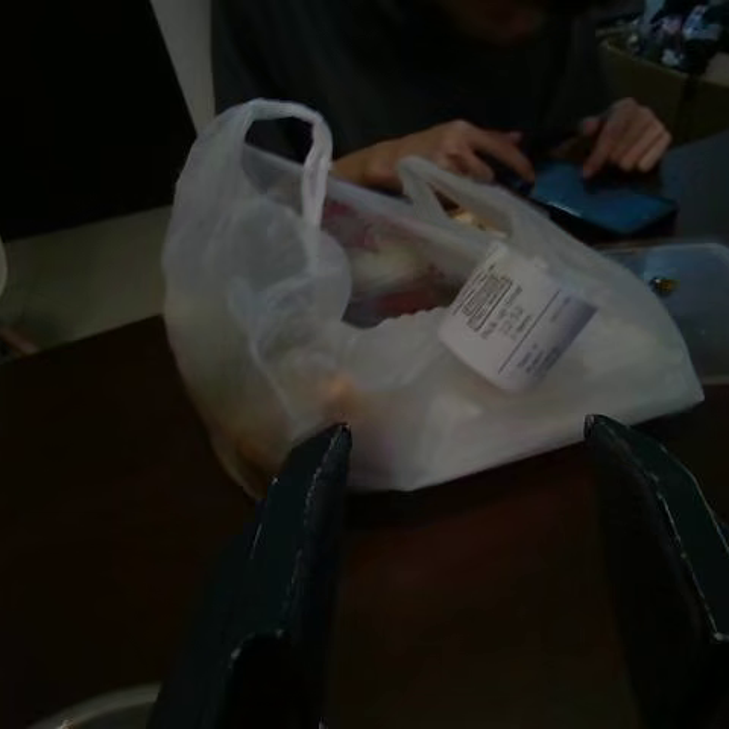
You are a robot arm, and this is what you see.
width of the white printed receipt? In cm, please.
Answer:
5.6 cm
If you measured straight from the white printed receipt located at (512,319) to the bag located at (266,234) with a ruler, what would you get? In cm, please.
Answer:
13.0 cm
